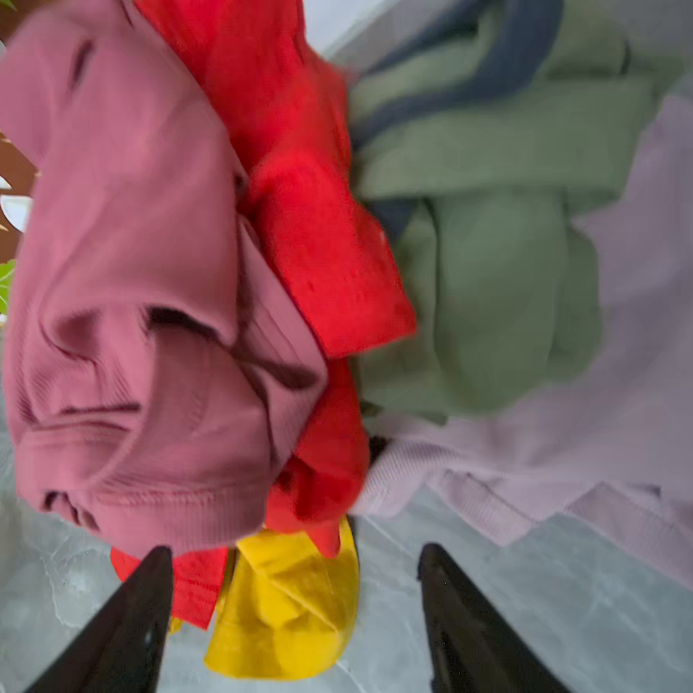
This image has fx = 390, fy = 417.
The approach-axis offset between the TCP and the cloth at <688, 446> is 0.05 metres.
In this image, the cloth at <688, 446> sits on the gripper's right.
